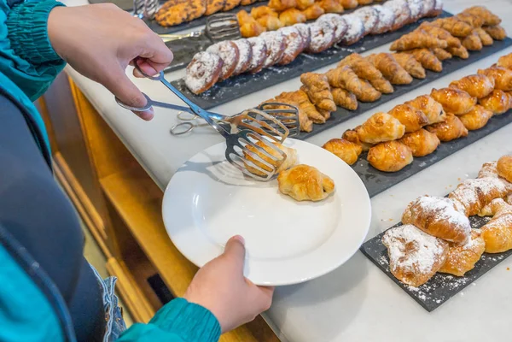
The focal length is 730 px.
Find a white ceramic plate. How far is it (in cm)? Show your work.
Position in the image: (266, 217)
Edge pixels: (164, 205), (367, 227)
Span in the image = sqrt((367 - 164)^2 + (227 - 205)^2) = 204 px
Physical span ≈ 25.0 cm
Depth = focal length * physical span / span in the image = 730 * 25.0 / 204 = 89.5 cm
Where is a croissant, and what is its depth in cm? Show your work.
Position in the image: (438, 219)
Edge pixels: (407, 205), (470, 232)
Span in the image = sqrt((470 - 407)^2 + (232 - 205)^2) = 69 px
Physical span ≈ 8.2 cm
Depth = focal length * physical span / span in the image = 730 * 8.2 / 69 = 86.8 cm
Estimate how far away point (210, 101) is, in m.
1.197
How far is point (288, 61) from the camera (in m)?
1.305
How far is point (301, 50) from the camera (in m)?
1.319
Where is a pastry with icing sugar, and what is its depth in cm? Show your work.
Position in the image: (414, 254)
Edge pixels: (384, 233), (437, 270)
Span in the image = sqrt((437 - 384)^2 + (270 - 233)^2) = 65 px
Physical span ≈ 7.6 cm
Depth = focal length * physical span / span in the image = 730 * 7.6 / 65 = 85.4 cm
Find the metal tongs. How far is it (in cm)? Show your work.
Position in the image: (241, 131)
Edge pixels: (115, 98), (286, 156)
Span in the image = sqrt((286 - 115)^2 + (156 - 98)^2) = 181 px
Physical span ≈ 23.9 cm
Depth = focal length * physical span / span in the image = 730 * 23.9 / 181 = 96.4 cm
